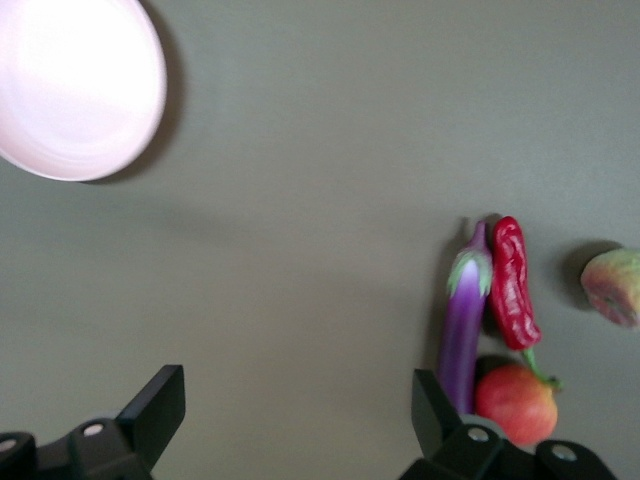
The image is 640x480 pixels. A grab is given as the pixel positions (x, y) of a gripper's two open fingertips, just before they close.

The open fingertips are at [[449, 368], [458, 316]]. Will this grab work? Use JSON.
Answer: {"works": false, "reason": "too_narrow"}

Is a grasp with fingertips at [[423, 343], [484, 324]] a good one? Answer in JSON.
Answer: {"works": true}

